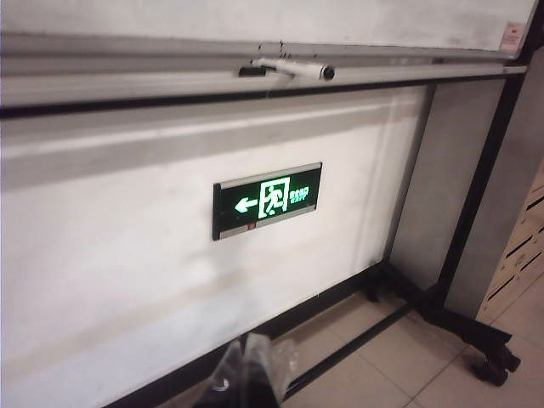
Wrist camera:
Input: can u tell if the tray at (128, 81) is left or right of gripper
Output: left
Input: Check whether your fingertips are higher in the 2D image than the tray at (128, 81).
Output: no
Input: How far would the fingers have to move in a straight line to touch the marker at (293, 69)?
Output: 40.8 cm
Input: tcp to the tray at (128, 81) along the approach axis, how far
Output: 28.9 cm
